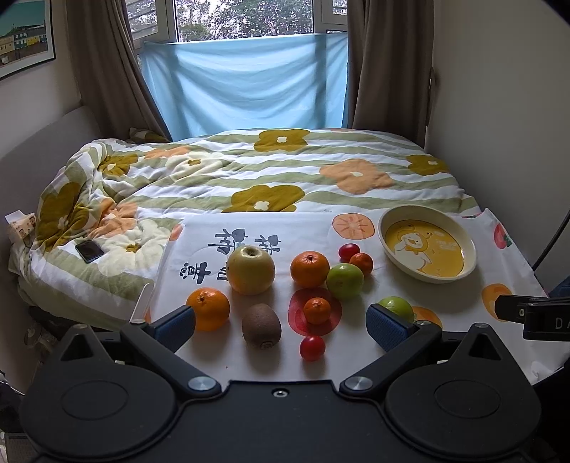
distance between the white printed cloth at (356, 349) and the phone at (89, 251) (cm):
89.6
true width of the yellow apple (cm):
7.2
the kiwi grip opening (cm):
5.0
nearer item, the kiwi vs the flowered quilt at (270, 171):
kiwi
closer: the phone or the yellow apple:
yellow apple
